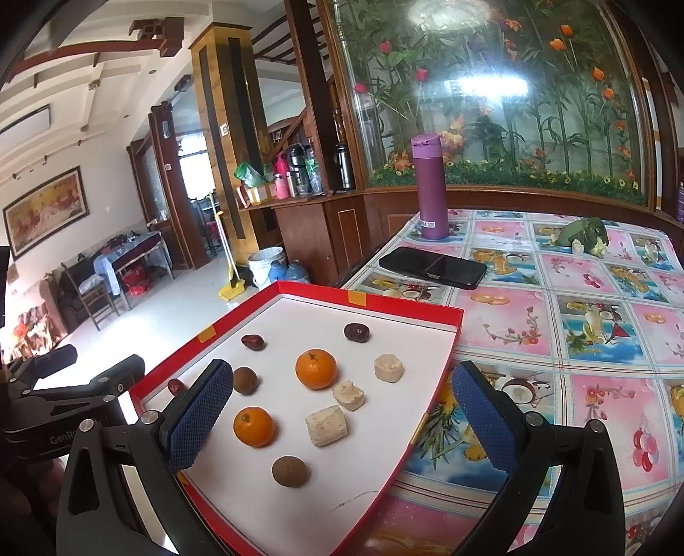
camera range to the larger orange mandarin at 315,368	20 centimetres
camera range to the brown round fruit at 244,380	22 centimetres
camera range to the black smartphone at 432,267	39 centimetres
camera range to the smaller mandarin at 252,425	16 centimetres
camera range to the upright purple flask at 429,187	49 centimetres
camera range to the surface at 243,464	15 centimetres
